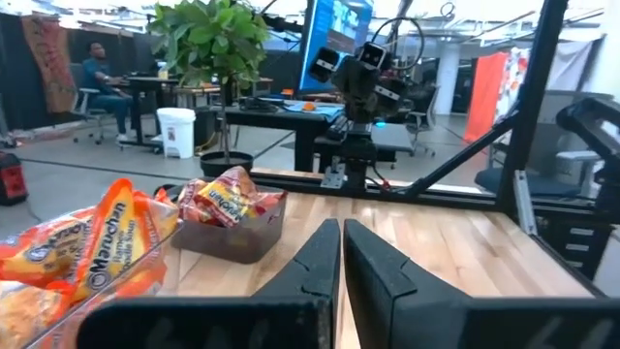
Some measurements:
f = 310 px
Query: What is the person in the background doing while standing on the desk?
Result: The person in the background is not standing on the desk but sitting on a chair.
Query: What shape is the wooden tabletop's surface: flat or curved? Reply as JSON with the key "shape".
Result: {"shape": "flat"}
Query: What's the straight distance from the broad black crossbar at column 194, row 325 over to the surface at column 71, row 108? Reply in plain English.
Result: That's roughly 6237 mm.
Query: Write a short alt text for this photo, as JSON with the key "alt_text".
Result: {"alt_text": "A robot gripper's view of a wooden work surface with food packets in bins, and an office-like workshop behind it"}
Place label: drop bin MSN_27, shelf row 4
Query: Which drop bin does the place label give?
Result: Drop bin MSN_27
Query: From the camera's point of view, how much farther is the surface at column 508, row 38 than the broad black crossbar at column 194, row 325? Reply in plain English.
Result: The gap is 4130 mm.
